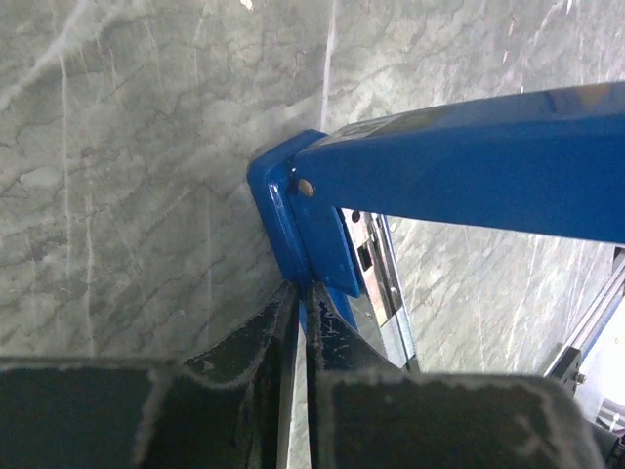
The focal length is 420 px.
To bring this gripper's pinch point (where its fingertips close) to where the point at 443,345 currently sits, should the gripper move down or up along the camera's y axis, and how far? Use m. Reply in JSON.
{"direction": "down", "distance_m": 0.047}

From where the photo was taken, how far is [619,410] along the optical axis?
2.079 ft

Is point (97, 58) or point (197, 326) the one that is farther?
point (197, 326)

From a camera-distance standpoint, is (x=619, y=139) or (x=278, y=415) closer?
(x=619, y=139)

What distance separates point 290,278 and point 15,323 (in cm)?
8.0

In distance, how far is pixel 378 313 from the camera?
14.7cm

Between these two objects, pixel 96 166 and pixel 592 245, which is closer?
pixel 96 166

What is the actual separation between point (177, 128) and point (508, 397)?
10.5 cm

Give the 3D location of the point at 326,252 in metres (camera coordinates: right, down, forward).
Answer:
(0.005, 0.006, 0.138)

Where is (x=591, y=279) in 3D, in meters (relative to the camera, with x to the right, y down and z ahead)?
(0.301, 0.049, 0.446)

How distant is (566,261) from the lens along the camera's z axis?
0.372 m

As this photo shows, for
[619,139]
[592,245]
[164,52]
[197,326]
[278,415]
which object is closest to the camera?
[619,139]

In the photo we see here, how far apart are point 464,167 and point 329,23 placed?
8.2 centimetres

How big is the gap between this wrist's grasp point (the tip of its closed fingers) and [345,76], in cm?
7.6

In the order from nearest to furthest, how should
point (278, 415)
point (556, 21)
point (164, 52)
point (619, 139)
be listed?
1. point (619, 139)
2. point (278, 415)
3. point (164, 52)
4. point (556, 21)

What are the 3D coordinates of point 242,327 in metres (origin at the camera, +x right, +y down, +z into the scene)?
(-0.016, 0.021, 0.097)

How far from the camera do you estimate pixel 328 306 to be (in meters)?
0.113

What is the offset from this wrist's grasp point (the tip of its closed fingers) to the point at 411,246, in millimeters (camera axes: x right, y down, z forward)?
(52, -13, 52)

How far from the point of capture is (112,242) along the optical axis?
0.110 metres

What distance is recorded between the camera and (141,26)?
103 millimetres

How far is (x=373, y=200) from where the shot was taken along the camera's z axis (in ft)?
0.364

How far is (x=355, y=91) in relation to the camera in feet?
0.509

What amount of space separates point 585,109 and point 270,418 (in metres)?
0.077

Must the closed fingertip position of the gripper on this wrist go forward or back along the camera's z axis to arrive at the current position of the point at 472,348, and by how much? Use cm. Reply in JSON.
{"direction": "forward", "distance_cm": 12.7}

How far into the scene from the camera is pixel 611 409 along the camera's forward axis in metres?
0.638

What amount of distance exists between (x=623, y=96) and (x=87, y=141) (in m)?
0.112
